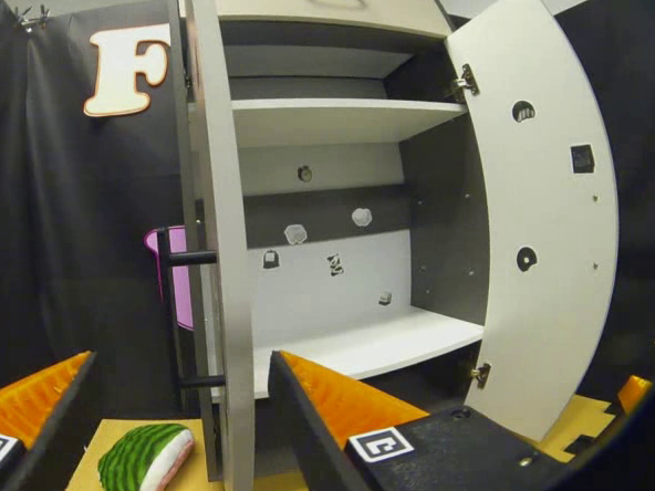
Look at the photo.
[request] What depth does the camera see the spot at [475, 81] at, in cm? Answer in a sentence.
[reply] The distance from the camera to the spot at [475, 81] is 50.1 centimetres.
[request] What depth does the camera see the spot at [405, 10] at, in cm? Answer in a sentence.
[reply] The distance from the camera to the spot at [405, 10] is 48.2 centimetres.
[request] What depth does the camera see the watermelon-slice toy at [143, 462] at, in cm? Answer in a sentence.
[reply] The distance from the camera to the watermelon-slice toy at [143, 462] is 47.9 centimetres.
